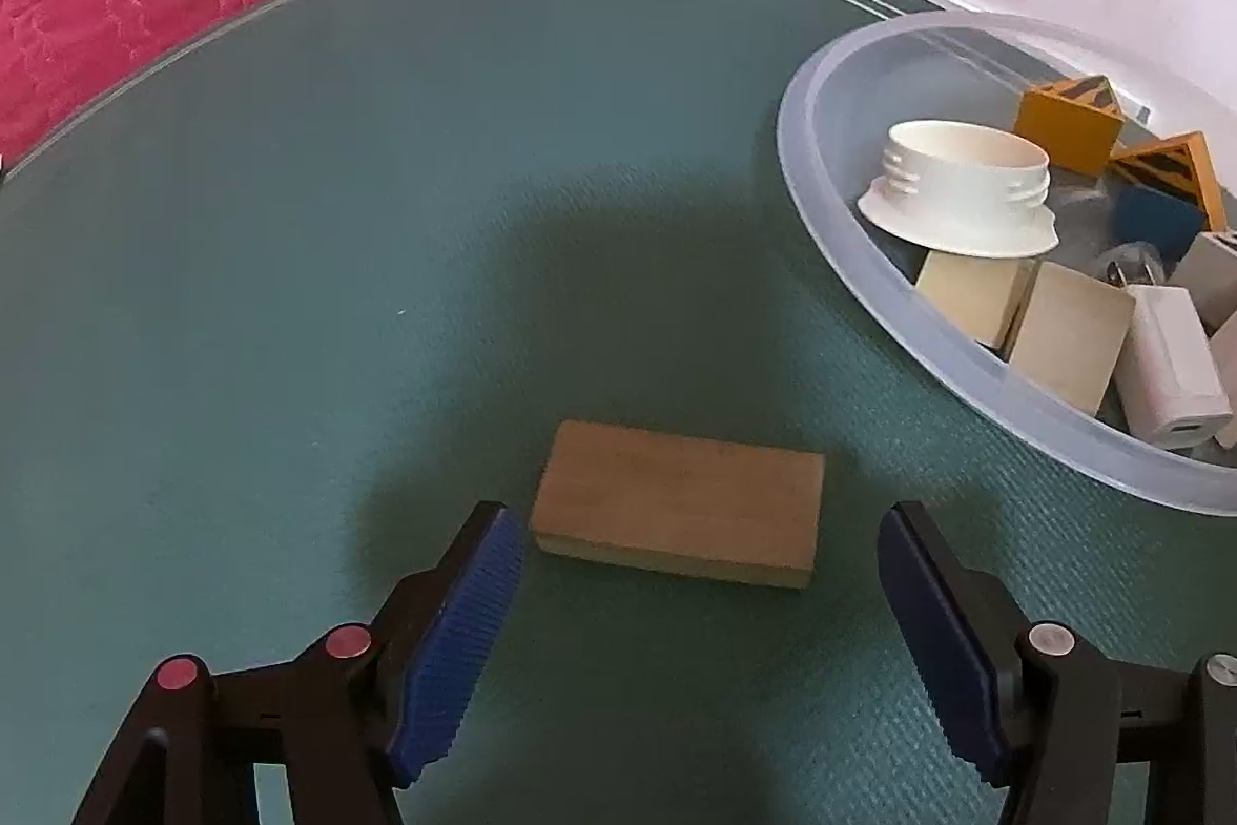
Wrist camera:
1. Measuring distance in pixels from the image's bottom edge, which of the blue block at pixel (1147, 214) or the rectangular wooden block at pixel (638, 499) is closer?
the rectangular wooden block
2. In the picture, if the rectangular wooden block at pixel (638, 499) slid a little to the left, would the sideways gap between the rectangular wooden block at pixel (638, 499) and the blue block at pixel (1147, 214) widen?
yes
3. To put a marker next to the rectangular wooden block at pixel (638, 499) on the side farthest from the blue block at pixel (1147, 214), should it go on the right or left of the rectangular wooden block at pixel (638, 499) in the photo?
left
